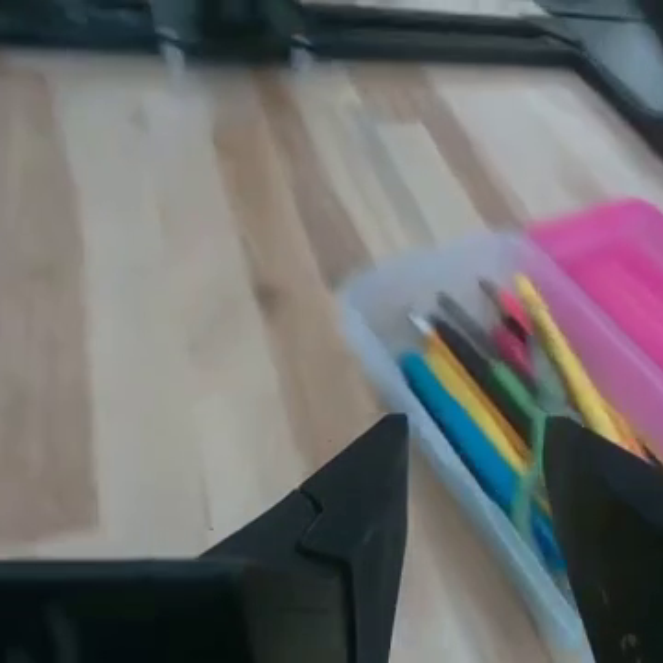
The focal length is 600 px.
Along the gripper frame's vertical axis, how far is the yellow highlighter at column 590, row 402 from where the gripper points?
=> Move the gripper 8.9 centimeters down.
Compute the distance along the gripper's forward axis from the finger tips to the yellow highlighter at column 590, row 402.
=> The yellow highlighter at column 590, row 402 is 19.1 centimeters ahead.
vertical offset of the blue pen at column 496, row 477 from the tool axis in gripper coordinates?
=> Move 10.7 centimeters down.
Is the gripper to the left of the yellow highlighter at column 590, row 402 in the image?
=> yes
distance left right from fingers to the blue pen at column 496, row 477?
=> My estimate is 2.5 centimeters to the right.
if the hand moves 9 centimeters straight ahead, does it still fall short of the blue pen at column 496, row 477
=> yes
